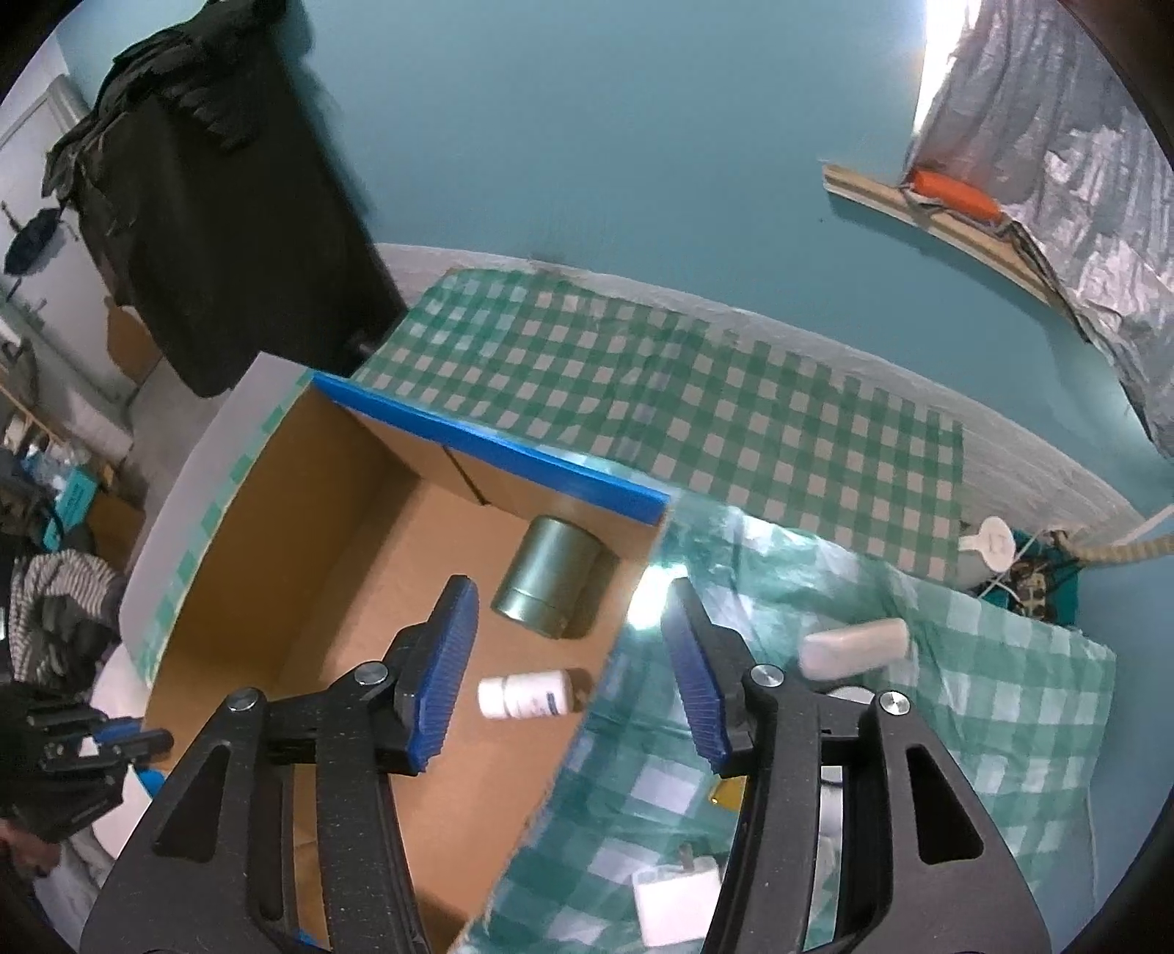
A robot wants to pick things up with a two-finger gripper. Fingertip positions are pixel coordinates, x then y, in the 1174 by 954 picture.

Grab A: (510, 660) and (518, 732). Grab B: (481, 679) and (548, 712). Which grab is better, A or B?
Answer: A

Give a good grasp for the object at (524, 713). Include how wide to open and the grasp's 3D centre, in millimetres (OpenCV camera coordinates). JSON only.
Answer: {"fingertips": [[527, 656], [536, 733]], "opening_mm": 48, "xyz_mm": [-21, 129, 243]}

